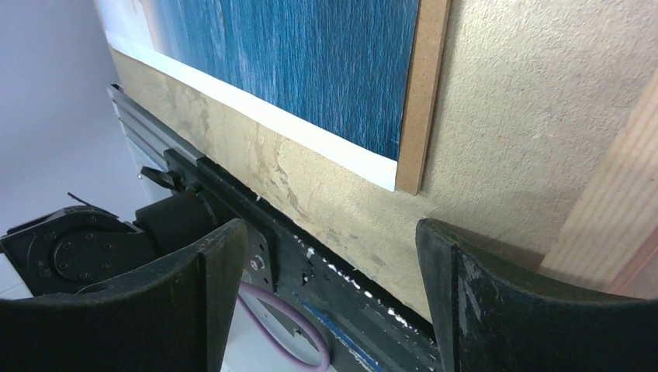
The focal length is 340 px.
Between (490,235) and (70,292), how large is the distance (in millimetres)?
274

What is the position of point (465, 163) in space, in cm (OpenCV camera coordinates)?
(4.8, -1.0, 12.4)

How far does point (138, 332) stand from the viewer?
68 millimetres

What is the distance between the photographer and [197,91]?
269 millimetres

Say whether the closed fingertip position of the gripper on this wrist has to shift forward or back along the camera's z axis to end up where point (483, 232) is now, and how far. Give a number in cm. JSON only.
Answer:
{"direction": "back", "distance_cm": 2.0}

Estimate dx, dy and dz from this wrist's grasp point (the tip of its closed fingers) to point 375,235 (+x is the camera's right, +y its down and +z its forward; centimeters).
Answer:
(2.3, 0.8, 2.9)

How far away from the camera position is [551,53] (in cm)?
9.2

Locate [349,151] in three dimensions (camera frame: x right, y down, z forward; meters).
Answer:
(0.007, -0.020, 0.164)

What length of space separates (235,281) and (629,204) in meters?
0.13

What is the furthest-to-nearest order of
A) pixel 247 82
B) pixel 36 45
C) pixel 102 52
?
pixel 102 52
pixel 36 45
pixel 247 82

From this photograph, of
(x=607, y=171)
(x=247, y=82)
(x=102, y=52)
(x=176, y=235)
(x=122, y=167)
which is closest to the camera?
(x=607, y=171)

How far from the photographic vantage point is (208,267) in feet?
0.34

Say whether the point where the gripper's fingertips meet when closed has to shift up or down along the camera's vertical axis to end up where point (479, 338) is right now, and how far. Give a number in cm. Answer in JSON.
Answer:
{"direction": "down", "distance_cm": 2.3}

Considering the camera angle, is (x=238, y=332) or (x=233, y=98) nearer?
(x=233, y=98)

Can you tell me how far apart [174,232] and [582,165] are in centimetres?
28.2

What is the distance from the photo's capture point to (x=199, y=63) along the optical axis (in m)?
0.24

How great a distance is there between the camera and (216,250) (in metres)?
0.11

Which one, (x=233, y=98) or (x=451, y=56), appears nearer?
(x=451, y=56)

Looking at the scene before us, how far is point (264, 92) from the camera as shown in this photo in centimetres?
19.7

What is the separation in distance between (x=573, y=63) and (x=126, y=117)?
0.53 m

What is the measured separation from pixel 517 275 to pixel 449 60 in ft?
0.23

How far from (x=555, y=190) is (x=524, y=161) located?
0.51 inches

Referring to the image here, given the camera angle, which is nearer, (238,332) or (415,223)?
(415,223)

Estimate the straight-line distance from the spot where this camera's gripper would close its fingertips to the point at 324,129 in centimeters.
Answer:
5.1

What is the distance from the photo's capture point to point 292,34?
0.16 meters

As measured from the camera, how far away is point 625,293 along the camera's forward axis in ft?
0.34

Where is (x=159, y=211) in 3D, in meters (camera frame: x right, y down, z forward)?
(-0.151, 0.017, 0.287)
